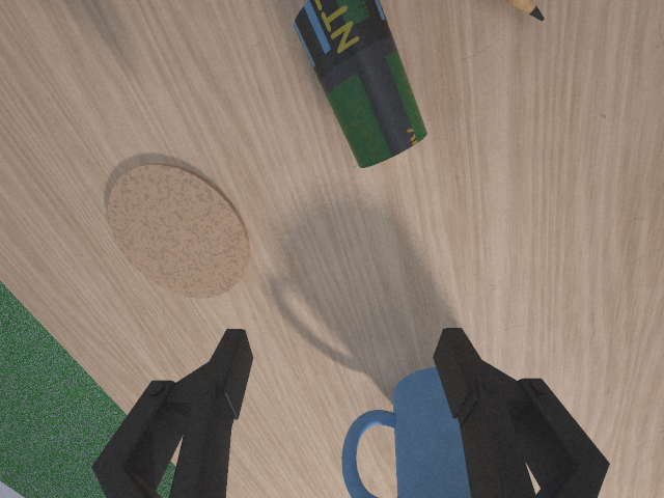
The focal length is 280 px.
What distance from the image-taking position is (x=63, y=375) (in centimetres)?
174.9

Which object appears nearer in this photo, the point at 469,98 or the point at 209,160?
the point at 469,98

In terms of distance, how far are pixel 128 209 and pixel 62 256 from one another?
0.088m

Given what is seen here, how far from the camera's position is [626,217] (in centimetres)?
14.1

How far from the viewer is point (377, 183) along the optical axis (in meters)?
0.152

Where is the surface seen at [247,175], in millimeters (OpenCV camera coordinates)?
(-49, -42, 161)

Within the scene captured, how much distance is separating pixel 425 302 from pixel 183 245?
0.166 metres

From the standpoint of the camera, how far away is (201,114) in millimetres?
149

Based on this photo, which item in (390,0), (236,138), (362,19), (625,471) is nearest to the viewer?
(362,19)

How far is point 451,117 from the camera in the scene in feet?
0.435

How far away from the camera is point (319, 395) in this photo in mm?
244

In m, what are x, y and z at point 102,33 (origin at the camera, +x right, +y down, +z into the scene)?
(-0.114, -0.107, 0.138)

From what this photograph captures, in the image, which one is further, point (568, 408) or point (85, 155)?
point (568, 408)

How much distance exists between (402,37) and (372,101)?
4.3 centimetres

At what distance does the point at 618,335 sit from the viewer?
0.569 feet

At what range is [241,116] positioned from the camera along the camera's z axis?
0.480 feet

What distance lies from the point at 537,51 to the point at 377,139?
0.079 meters
